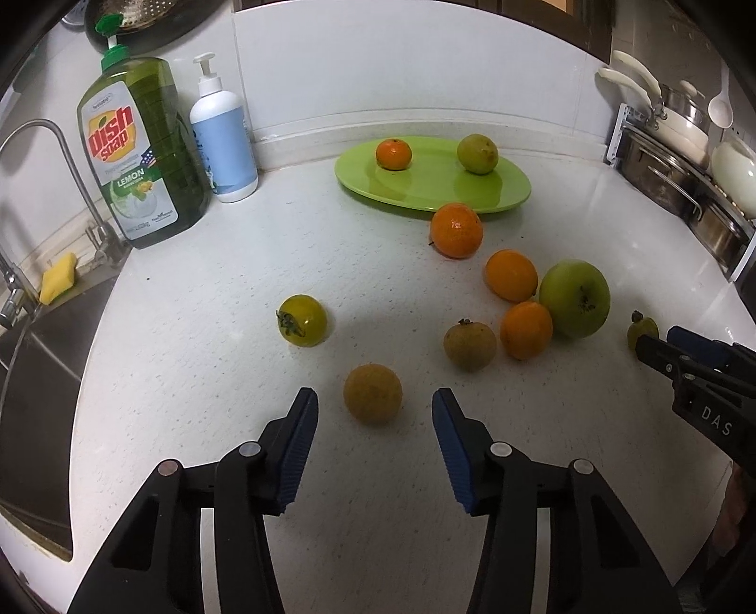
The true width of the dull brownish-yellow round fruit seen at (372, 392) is 0.027 meters.
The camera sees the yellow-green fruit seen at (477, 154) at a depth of 0.273 meters.
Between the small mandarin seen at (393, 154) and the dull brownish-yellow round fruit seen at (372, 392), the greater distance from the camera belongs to the small mandarin.
